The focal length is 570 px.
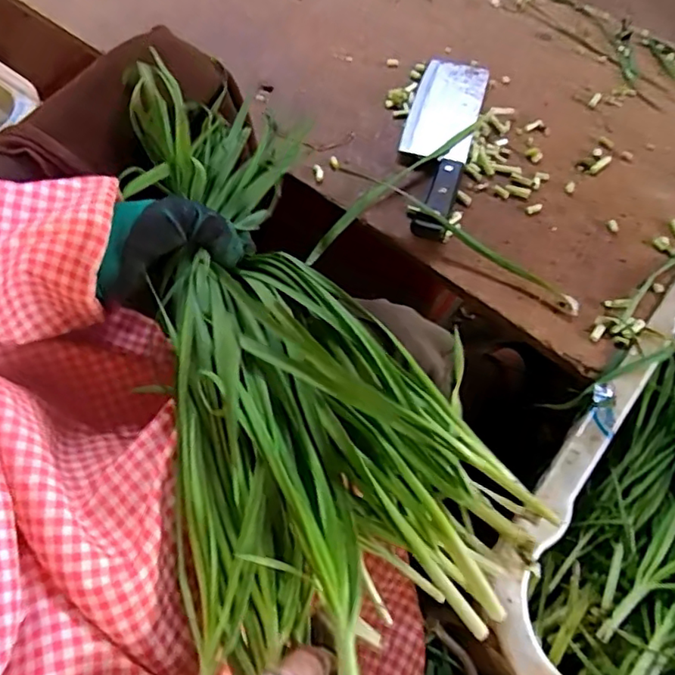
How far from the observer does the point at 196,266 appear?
382 mm

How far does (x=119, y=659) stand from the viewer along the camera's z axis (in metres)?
0.307

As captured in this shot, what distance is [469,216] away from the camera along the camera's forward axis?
0.543 metres

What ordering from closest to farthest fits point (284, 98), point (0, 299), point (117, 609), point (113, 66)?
point (117, 609) → point (0, 299) → point (113, 66) → point (284, 98)

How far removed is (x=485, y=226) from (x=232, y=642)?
1.323 feet

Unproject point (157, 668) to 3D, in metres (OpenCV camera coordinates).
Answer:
(-0.100, 0.181, 0.318)

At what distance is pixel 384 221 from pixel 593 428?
24.9cm

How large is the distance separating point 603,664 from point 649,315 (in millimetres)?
283

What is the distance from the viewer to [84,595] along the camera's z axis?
298 mm

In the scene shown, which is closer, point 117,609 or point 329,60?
point 117,609

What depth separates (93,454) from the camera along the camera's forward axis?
386mm

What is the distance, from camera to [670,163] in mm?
605

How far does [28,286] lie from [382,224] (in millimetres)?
302

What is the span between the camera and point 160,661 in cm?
31.7

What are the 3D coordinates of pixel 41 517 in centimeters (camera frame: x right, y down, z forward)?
(-15.9, 9.5, 30.3)

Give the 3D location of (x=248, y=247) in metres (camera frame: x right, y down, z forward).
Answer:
(-0.066, -0.067, 0.410)

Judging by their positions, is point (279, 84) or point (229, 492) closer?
point (229, 492)

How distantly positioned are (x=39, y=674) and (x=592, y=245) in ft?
1.730

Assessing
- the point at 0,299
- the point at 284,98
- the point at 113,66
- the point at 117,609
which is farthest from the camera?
the point at 284,98

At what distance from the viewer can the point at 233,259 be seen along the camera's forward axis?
397mm

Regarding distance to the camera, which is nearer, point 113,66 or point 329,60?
point 113,66

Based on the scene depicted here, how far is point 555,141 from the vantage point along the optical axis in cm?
60.1

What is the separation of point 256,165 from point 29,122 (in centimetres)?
17.6
